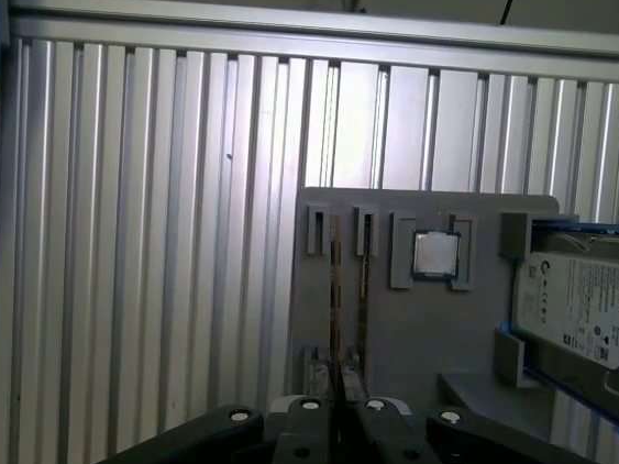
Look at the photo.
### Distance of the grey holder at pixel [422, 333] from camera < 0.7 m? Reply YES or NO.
YES

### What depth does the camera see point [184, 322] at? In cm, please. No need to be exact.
34 cm

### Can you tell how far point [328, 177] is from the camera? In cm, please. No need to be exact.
34 cm

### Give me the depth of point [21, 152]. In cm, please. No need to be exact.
33 cm

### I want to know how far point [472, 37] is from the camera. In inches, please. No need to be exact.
13 in

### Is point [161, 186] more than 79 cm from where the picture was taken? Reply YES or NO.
NO

